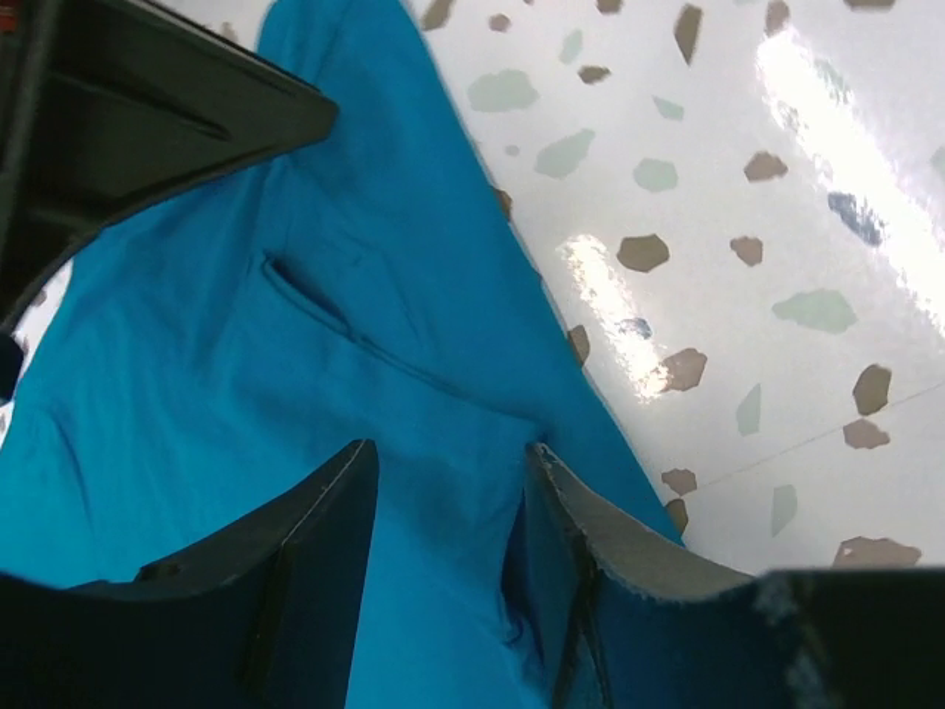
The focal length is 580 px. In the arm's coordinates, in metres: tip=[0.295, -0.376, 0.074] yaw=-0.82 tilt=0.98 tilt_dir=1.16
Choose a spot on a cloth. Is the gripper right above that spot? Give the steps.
Cloth: at (335, 294)
Where the gripper would land: (531, 436)
Offset right in the picture ≈ -0.085 m
Offset up in the picture ≈ 0.052 m
Picture right, in the arm's axes = (cos(yaw), sin(yaw)) = (cos(-0.82), sin(-0.82)) = (0.682, -0.731)
Picture up, in the arm's axes = (-sin(yaw), cos(yaw)) = (0.731, 0.682)
Move = offset right × picture right + offset up × picture up = -0.085 × (0.682, -0.731) + 0.052 × (0.731, 0.682) = (-0.020, 0.098) m
New position = tip + move = (0.295, -0.376) + (-0.020, 0.098) = (0.275, -0.278) m
Distance to move = √((-0.020)² + 0.098²) = 0.100 m
Lined up (within 0.02 m)? 0.100 ≥ 0.02, so no
